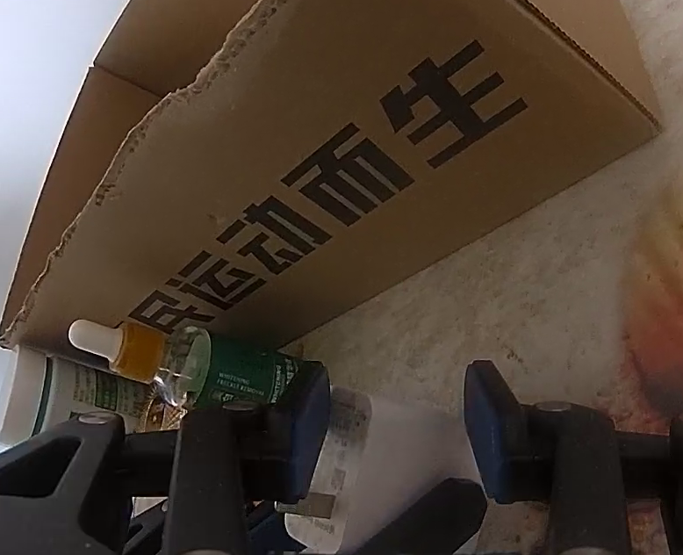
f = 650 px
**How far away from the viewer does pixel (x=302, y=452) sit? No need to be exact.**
10 cm from the camera.

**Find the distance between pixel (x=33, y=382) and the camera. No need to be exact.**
About 27 cm from the camera.

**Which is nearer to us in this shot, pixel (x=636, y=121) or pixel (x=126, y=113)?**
Pixel (x=636, y=121) is closer.

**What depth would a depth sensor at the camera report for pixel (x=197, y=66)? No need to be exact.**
It's about 41 cm away.

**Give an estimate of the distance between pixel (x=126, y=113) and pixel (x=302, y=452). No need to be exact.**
Just about 36 cm.

